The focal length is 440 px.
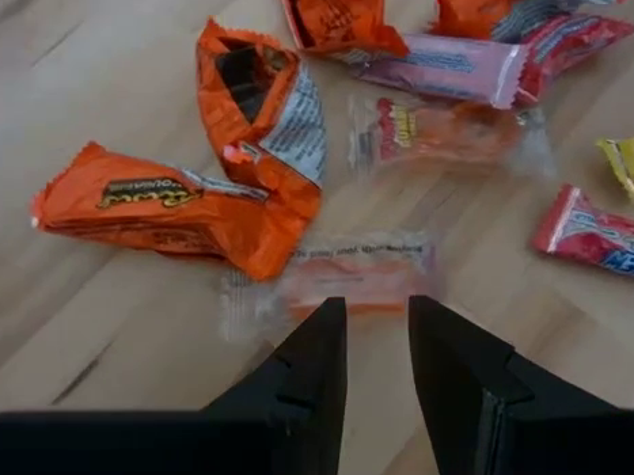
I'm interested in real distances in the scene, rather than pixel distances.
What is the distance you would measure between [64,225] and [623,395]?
0.185 meters

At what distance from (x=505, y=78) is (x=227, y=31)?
0.319 feet

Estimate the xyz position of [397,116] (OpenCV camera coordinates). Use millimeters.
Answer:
(28, -43, 156)

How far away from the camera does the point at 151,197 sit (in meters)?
0.140

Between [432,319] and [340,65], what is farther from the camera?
[340,65]

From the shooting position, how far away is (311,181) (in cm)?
15.3

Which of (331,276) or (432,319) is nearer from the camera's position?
(432,319)

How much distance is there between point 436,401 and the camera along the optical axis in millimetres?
84

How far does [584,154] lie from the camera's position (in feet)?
0.523

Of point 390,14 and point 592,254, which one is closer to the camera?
point 592,254

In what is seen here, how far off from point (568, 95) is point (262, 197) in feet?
0.409

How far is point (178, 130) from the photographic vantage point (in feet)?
0.550

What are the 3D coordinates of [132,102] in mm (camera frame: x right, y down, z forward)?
(-71, -52, 172)

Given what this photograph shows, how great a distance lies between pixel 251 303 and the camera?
0.147 meters

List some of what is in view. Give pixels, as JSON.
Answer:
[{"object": "clear-wrapped orange candy", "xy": [342, 281]}]

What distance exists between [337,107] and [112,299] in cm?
10.5

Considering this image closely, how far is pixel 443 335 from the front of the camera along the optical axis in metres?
0.081

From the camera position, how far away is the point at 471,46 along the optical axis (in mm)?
155
